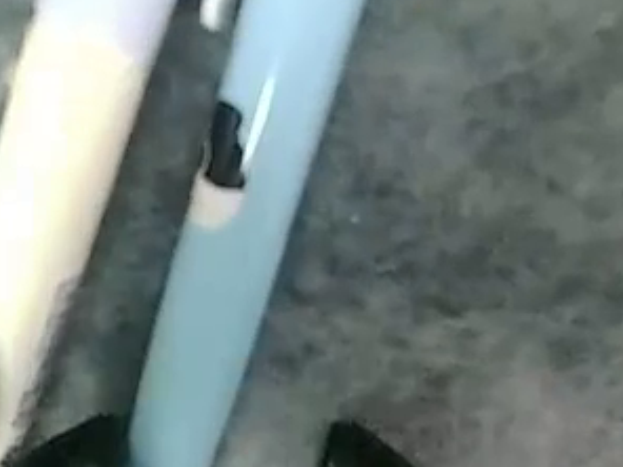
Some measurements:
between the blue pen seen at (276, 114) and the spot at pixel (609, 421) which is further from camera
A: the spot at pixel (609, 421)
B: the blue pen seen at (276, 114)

A

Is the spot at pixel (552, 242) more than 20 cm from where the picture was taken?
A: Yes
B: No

B

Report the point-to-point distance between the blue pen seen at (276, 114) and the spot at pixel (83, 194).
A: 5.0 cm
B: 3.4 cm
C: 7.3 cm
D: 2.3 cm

D

